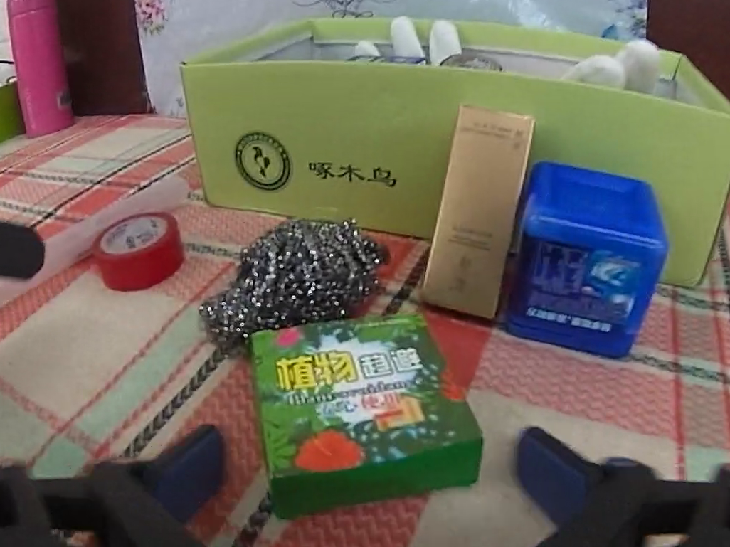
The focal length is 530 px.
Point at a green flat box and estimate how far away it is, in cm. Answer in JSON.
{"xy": [364, 409], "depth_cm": 15.0}
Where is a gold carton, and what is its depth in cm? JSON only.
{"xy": [478, 210], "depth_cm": 19.9}
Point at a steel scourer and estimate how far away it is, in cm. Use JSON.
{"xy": [297, 277], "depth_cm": 18.9}
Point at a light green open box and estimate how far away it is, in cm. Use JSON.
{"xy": [368, 142], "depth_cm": 24.3}
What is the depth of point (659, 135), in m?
0.187
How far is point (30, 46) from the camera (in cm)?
46.4
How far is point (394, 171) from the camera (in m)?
0.247
